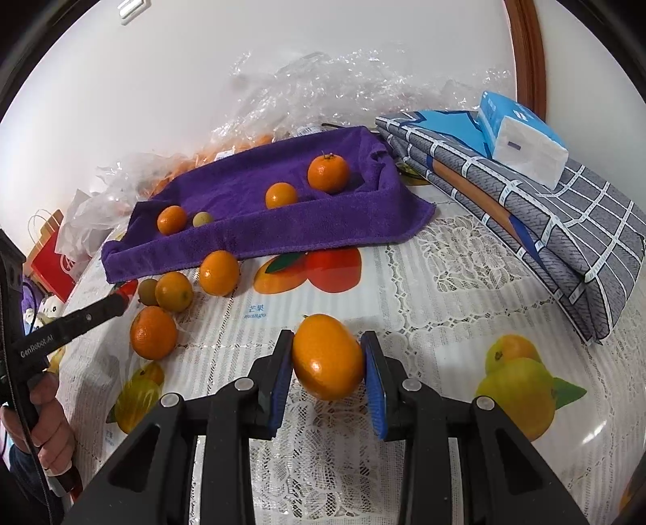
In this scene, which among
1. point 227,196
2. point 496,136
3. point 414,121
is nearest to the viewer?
point 496,136

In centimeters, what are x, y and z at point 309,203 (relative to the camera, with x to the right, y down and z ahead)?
(-1.4, -5.2, 17.6)

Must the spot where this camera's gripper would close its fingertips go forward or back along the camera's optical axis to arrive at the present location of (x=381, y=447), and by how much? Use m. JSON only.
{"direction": "back", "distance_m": 0.037}

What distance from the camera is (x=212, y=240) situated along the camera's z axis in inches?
7.67

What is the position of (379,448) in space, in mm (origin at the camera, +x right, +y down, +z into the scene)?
(24, 80, 93)

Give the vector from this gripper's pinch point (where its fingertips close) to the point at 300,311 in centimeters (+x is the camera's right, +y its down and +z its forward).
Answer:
(-1.9, -1.3, 3.1)

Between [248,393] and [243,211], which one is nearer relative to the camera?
[248,393]

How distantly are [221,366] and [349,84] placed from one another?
1.502 ft

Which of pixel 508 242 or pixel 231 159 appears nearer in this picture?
pixel 508 242

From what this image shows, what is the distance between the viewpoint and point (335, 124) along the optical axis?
0.338 m

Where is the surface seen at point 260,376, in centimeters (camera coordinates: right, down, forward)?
(-2.4, 3.5, 8.0)

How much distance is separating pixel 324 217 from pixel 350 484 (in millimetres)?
166

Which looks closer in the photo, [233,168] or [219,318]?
[219,318]

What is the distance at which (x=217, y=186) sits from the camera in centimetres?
34.3

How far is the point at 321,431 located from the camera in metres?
0.104

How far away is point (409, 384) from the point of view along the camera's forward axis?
7.4cm

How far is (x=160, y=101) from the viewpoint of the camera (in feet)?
1.172

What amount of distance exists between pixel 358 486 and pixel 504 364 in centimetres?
9.7

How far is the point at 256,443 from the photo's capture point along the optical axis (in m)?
0.103

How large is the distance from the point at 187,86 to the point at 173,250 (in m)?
0.430

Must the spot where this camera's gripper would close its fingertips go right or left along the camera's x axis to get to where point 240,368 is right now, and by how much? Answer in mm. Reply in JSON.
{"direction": "left", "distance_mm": 55}

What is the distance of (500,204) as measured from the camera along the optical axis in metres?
0.147

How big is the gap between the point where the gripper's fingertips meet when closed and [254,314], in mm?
64

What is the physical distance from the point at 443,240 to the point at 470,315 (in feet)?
0.223

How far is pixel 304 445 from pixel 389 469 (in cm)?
4.3

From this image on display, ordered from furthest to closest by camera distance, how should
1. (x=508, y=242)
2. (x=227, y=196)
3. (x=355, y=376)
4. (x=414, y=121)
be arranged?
1. (x=227, y=196)
2. (x=414, y=121)
3. (x=508, y=242)
4. (x=355, y=376)

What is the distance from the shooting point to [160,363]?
15.0 cm
